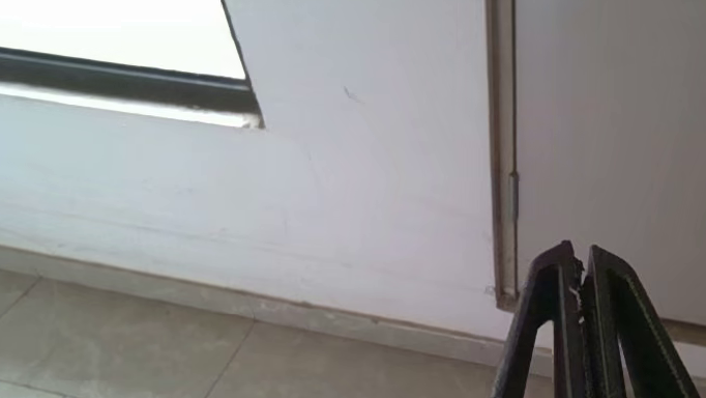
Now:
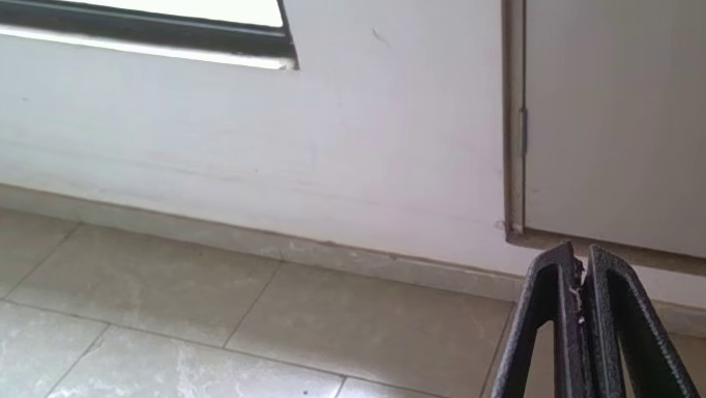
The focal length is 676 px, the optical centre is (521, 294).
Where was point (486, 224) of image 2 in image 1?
[474, 289]
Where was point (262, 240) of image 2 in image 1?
[232, 300]
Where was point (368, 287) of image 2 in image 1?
[347, 351]
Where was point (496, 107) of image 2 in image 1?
[483, 171]
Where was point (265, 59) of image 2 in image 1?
[226, 115]
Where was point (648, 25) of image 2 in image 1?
[654, 86]
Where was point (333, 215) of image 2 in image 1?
[308, 276]
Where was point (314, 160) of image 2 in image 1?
[284, 220]
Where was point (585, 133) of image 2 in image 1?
[583, 197]
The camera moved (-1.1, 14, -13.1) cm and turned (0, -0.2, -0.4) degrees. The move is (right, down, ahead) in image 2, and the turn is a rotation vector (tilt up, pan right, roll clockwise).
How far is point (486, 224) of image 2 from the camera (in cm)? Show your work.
Match in image 1: (474, 289)
Lens distortion: small
Without the rotation = (474, 289) rotated by (0, 0.2, 0.4) degrees = (476, 289)
Shift in y = 289 - 224 = 65 px
Pixels from centre = 289 - 294 = -5 px
Depth = (focal length × move down - pixels from centre × move ahead) / shift = (676 × 14 - (-5) × (-13.1)) / 65 = (9464 - 65.5) / 65 = 9398.5 / 65 = 144.6 cm
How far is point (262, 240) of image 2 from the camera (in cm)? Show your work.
Match in image 1: (232, 300)
Lens distortion: small
Without the rotation = (232, 300) rotated by (0, 0.2, 0.4) degrees = (235, 298)
Shift in y = 298 - 240 = 58 px
Pixels from centre = 298 - 294 = 4 px
Depth = (focal length × move down - pixels from centre × move ahead) / shift = (676 × 14 - 4 × (-13.1)) / 58 = (9464 - (-52.4)) / 58 = 9516.4 / 58 = 164.1 cm
